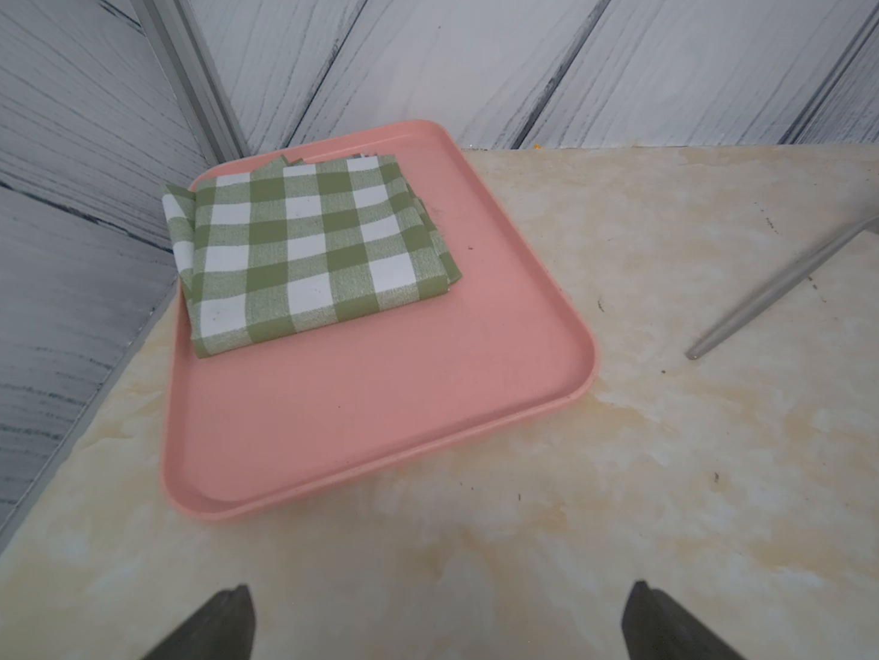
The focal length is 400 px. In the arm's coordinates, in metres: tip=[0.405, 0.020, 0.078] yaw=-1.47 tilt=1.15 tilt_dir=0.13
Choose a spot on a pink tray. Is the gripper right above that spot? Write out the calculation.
Pink tray: pixel (298, 412)
Spot straight below the gripper: (433, 640)
Gap right in the picture ≈ -0.066 m
Gap up in the picture ≈ 0.091 m
Picture right, in the arm's axes = (cos(yaw), sin(yaw)) = (cos(-1.47), sin(-1.47)) = (0.101, -0.995)
Picture up, in the arm's axes = (-sin(yaw), cos(yaw)) = (0.995, 0.101)
Move = gap right × picture right + gap up × picture up = -0.066 × (0.101, -0.995) + 0.091 × (0.995, 0.101) = (0.084, 0.075) m
Target = tip + move = (0.405, 0.020) + (0.084, 0.075) = (0.489, 0.095) m
Length of the move = √(0.084² + 0.075²) = 0.113 m
Lined up (within 0.02 m)? 0.113 ≥ 0.02, so no
